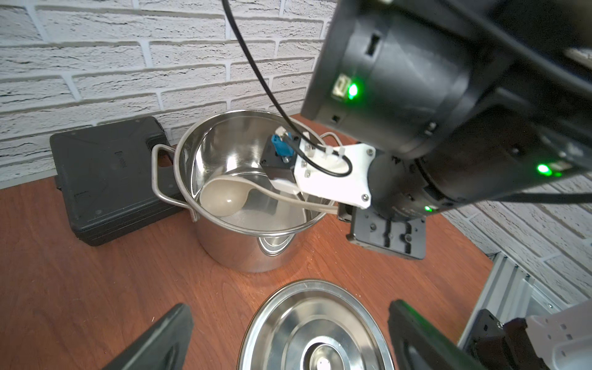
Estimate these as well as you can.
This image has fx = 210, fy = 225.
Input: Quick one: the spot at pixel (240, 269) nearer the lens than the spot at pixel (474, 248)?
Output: yes
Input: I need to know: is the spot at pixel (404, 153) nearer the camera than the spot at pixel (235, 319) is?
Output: yes
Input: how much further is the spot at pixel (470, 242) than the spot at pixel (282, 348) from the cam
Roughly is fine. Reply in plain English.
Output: My estimate is 23 cm.
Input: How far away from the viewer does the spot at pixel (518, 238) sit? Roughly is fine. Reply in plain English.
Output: Depth: 56 cm.
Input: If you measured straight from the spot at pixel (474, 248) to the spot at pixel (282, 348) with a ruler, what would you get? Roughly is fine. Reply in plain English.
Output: Approximately 56 cm.
